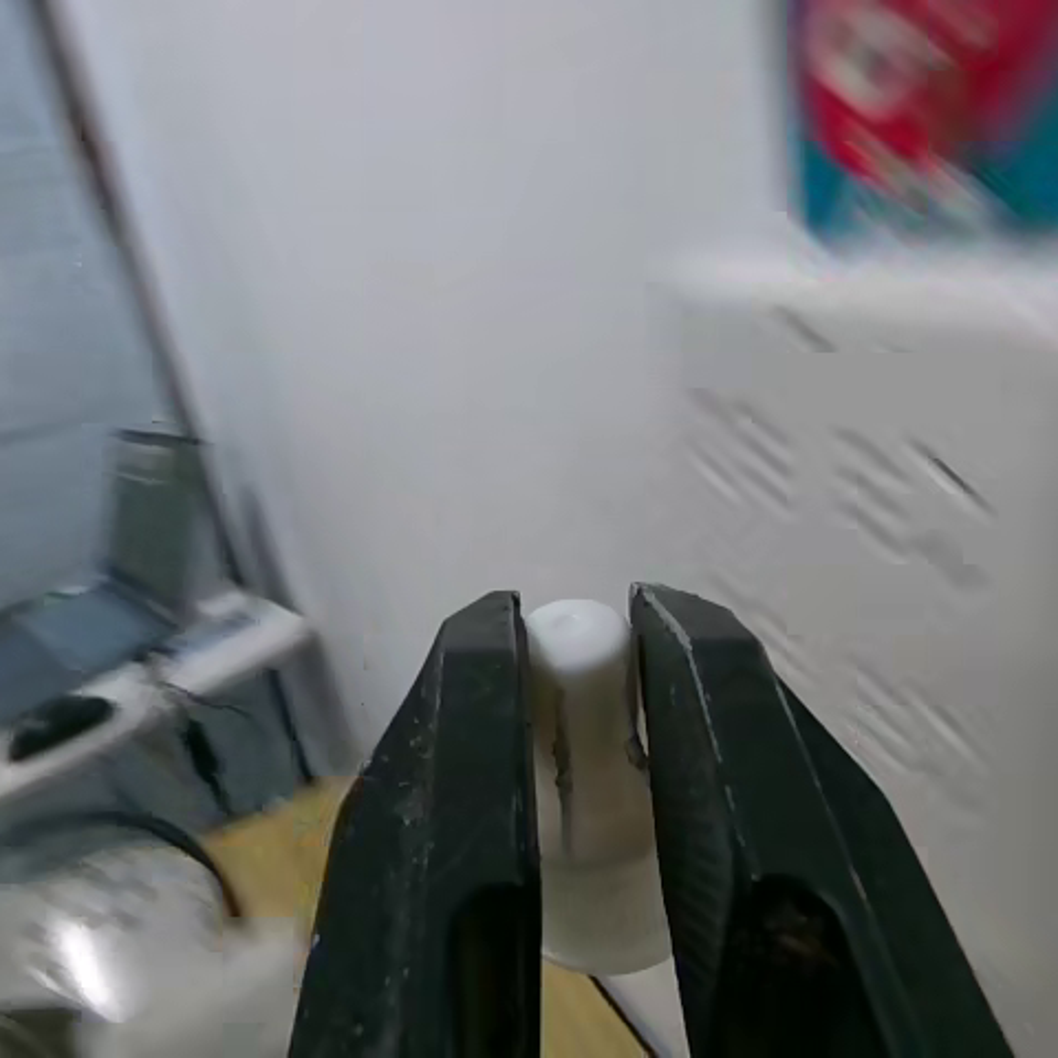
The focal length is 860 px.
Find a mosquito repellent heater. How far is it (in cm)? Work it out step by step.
Pixel: (585, 816)
Edge pixels: (568, 599), (609, 976)
Size in the image = sqrt((609 - 568)**2 + (976 - 599)**2) = 379 px
Physical size ~ 4.5 cm
Distance = focal length * physical size / size in the image = 860 * 4.5 / 379 = 10.2 cm
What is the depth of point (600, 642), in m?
0.092
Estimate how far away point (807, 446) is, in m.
0.143
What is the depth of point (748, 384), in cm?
15.0
